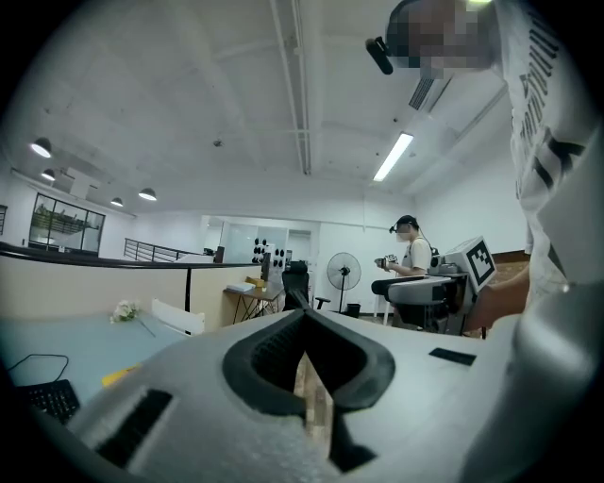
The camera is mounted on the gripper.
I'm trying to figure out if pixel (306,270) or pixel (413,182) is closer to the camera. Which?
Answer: Pixel (306,270)
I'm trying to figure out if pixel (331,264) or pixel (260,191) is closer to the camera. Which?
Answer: Pixel (331,264)
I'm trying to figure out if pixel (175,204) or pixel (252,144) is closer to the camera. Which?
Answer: Pixel (252,144)
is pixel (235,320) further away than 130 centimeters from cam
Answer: Yep
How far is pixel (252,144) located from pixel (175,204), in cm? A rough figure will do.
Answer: ~334 centimeters
